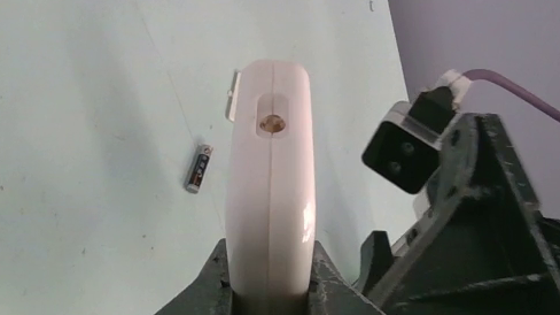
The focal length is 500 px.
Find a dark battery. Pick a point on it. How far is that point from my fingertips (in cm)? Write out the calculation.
Where the fingertips would meet: at (275, 251), depth ~ 14.9 cm
Dark battery: at (200, 163), depth ~ 41.1 cm
Ahead = object depth - fingertip depth = 41.1 - 14.9 = 26.2 cm
Right of the fingertips ~ -6.5 cm
Down from the fingertips ~ -3.9 cm
Straight-line distance = sqrt(ahead**2 + right**2 + down**2) = sqrt(26.2**2 + (-6.5)**2 + (-3.9)**2) = 27.3 cm
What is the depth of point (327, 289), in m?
0.101
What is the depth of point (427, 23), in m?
0.743
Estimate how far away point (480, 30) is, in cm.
70.5
